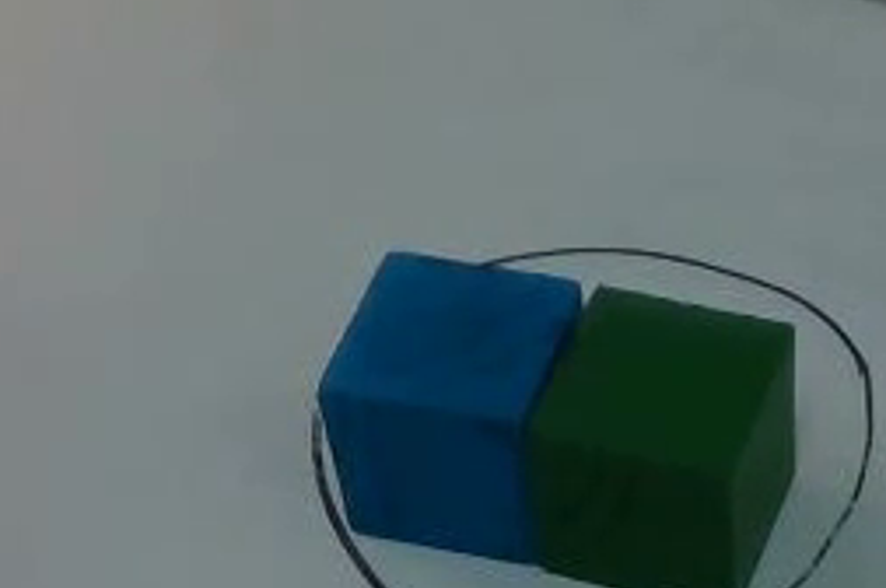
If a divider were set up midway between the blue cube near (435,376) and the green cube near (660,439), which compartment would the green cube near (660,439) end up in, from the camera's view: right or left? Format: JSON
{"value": "right"}
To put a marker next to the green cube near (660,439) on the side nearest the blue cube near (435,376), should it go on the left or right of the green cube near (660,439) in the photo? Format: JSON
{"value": "left"}
